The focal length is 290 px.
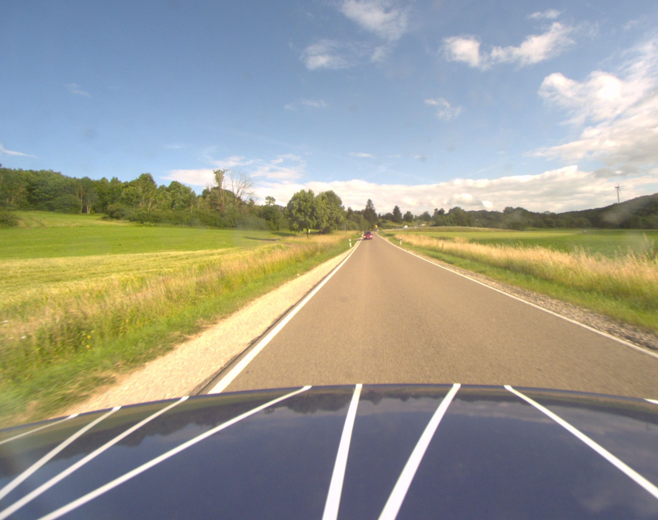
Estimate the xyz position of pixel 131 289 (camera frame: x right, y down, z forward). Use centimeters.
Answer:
(-874, 125, 1419)

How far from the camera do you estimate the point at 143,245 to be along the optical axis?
41.1m

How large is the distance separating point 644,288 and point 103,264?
2853cm

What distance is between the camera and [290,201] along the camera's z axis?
194 ft

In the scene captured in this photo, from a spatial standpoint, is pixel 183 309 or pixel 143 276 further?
pixel 143 276

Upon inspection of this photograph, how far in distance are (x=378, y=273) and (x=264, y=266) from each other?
5.63m

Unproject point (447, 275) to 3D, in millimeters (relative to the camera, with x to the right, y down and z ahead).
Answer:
(4823, 608, 11312)

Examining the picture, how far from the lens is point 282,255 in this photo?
16781 mm

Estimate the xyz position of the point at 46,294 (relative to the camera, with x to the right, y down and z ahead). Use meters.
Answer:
(-10.10, 1.17, 11.79)

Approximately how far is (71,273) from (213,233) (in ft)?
158

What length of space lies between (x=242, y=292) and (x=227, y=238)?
162ft

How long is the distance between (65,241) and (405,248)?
152 ft

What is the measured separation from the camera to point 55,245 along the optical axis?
40632mm

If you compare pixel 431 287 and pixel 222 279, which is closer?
pixel 431 287

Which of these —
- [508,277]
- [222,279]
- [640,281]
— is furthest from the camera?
[222,279]

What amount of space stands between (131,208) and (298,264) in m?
81.8

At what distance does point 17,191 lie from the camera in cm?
6492

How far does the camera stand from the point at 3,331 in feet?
19.0

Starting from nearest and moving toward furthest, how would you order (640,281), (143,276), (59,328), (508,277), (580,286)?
(640,281) < (59,328) < (580,286) < (508,277) < (143,276)

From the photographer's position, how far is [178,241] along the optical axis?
4722cm

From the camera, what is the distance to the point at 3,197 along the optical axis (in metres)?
64.1

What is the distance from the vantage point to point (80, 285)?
519 inches

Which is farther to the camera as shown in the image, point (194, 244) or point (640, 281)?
point (194, 244)
